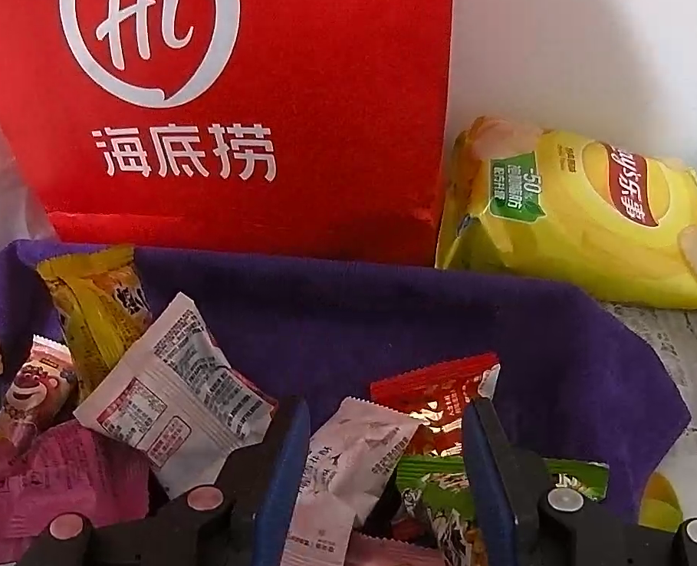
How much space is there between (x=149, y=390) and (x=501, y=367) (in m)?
0.145

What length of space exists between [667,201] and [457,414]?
18.1 cm

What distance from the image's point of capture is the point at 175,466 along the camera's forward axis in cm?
16.3

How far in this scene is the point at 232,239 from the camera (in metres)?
0.222

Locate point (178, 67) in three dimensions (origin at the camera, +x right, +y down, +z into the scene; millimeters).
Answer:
(-66, -81, 159)

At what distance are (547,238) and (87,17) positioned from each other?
0.744 ft

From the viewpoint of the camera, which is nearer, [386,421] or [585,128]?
[386,421]

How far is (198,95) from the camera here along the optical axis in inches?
6.55

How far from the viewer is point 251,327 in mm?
229

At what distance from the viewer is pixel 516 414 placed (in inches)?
7.12

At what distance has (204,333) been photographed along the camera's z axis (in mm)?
182

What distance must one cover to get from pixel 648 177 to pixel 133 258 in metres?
0.289

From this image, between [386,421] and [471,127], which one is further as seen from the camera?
[471,127]

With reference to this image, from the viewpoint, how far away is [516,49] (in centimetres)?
25.2

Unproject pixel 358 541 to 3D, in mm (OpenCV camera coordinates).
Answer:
(2, 82, 135)

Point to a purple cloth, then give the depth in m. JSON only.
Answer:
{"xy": [377, 321], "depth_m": 0.217}

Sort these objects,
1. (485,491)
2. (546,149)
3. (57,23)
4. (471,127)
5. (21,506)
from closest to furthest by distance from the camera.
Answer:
(485,491)
(21,506)
(57,23)
(546,149)
(471,127)

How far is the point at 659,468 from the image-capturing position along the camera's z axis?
6.45 inches

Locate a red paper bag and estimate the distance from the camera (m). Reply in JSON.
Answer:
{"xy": [193, 22], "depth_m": 0.143}
